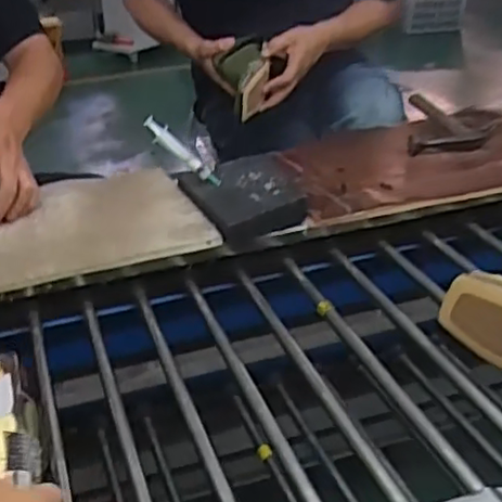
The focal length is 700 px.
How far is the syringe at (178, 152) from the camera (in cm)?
88.8
